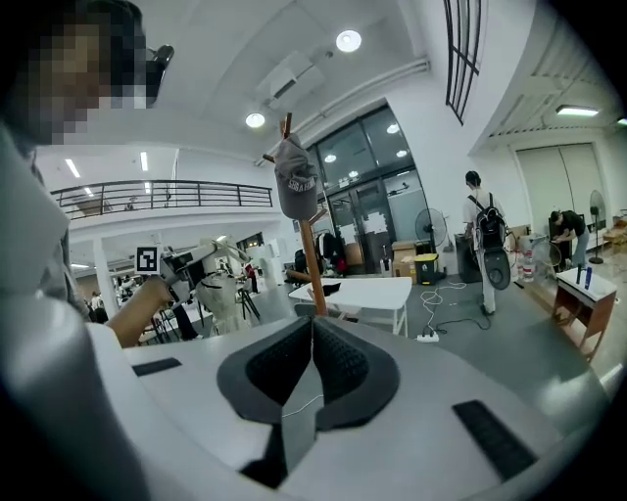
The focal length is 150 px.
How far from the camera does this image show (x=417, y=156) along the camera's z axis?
255.7 cm

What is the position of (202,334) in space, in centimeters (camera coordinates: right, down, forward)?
(-210.7, 163.9, 216.9)

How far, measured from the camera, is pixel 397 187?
316.4 cm

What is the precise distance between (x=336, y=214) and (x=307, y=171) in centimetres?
401.0

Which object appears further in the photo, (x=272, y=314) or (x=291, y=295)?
(x=272, y=314)

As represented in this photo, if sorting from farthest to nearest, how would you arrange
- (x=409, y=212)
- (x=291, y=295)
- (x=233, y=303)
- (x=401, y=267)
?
(x=409, y=212) → (x=401, y=267) → (x=291, y=295) → (x=233, y=303)

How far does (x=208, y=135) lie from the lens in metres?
3.379

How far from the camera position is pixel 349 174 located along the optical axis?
3803 millimetres

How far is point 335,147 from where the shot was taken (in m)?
3.889

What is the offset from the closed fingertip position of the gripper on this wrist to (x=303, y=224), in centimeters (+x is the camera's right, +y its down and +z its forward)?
(-2.6, -12.3, 33.8)

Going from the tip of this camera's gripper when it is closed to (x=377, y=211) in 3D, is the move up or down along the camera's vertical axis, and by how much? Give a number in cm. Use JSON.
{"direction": "up", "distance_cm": 95.7}

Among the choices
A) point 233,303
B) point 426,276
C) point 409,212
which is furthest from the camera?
point 409,212

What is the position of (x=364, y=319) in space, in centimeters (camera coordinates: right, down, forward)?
(48.8, 69.3, 130.1)

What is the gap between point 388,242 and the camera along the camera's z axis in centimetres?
351.6

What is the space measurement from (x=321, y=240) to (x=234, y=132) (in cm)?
464.8

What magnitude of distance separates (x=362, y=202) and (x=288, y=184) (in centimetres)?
374.3

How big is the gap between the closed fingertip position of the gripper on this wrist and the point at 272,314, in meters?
3.219

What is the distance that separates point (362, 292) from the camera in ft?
3.883

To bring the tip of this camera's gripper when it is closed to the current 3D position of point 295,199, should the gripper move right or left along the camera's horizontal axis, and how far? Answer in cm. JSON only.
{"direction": "left", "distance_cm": 4.6}

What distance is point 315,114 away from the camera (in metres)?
3.258

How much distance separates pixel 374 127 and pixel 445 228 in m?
3.038

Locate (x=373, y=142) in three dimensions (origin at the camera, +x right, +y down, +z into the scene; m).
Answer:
(1.546, -2.731, 3.223)

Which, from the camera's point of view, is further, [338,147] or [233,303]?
[338,147]

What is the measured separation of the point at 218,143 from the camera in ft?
12.560

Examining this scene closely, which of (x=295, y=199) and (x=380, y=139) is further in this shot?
(x=380, y=139)

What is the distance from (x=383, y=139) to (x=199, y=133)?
5.289 metres

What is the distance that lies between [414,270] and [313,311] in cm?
247.4
